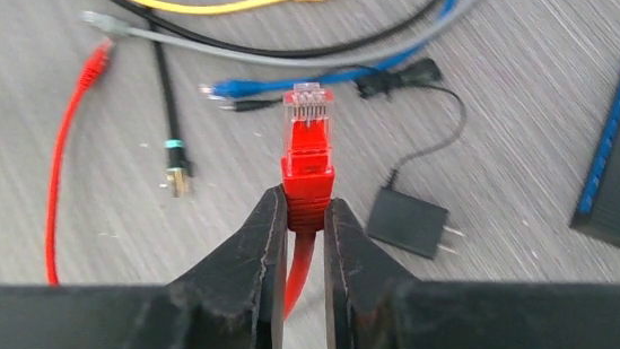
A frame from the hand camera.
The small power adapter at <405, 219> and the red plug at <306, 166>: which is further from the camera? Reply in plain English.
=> Given the small power adapter at <405, 219> and the red plug at <306, 166>, the farther one from the lens is the small power adapter.
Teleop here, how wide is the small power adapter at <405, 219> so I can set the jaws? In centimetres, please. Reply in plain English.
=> Width-wise, the small power adapter at <405, 219> comes in at 3.4 centimetres.
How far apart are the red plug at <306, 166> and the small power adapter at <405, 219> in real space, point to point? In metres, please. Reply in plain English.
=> The 3D distance between the red plug at <306, 166> and the small power adapter at <405, 219> comes to 0.207 metres.
